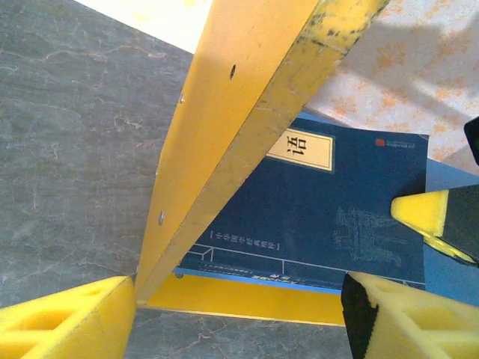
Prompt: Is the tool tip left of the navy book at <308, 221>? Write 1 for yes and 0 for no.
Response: 1

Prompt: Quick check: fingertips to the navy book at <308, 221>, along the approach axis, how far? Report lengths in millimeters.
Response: approximately 110 mm

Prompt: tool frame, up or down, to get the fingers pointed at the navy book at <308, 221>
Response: down

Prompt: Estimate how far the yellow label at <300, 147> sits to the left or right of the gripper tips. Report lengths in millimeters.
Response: right by 48 mm

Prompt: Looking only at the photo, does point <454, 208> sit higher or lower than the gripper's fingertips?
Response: higher

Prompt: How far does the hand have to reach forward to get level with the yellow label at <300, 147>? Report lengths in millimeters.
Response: approximately 155 mm

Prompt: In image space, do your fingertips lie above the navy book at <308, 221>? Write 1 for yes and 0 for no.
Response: 0

